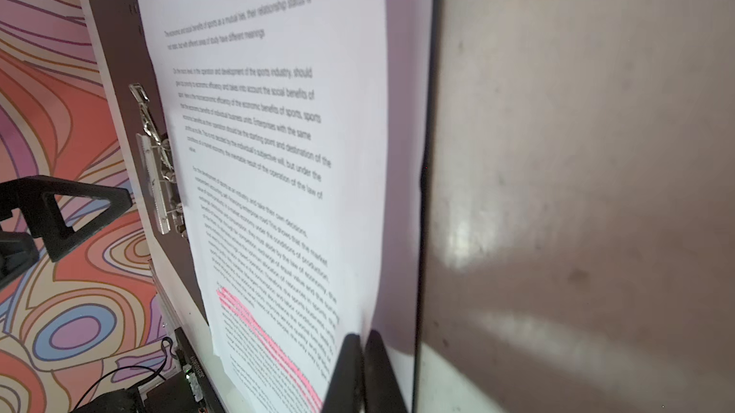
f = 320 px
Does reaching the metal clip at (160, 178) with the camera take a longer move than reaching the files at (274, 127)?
yes
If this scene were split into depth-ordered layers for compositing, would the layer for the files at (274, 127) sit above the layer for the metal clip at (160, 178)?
yes
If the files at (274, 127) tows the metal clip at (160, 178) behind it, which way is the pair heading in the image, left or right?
right
